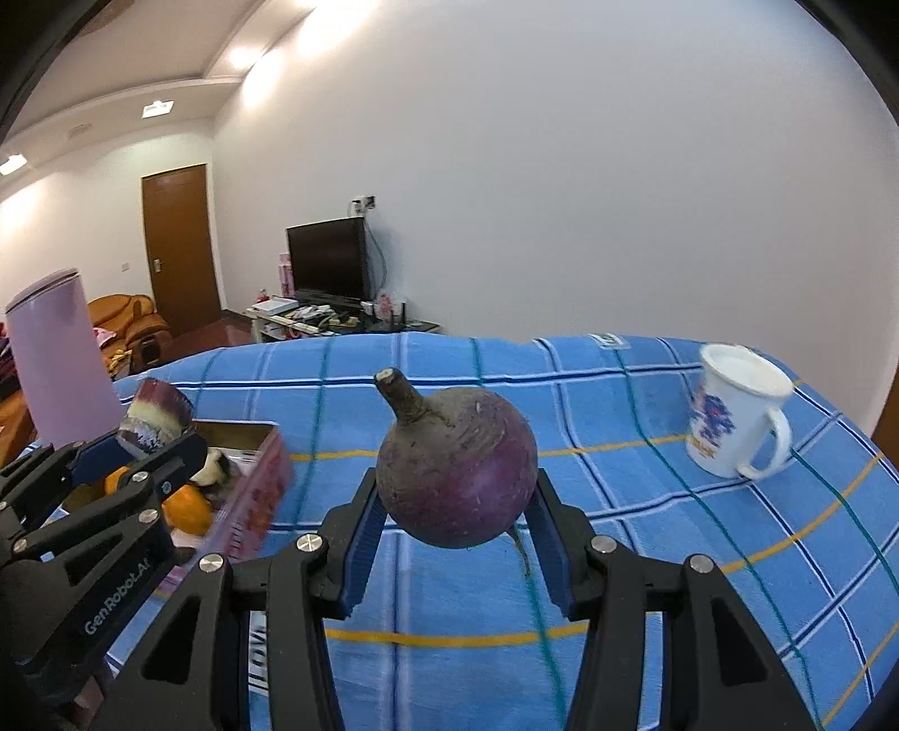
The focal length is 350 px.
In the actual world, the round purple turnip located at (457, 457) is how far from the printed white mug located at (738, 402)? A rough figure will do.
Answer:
About 0.26 m
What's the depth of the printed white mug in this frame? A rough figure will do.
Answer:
About 0.21 m
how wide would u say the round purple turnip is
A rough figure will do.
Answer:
About 0.04 m
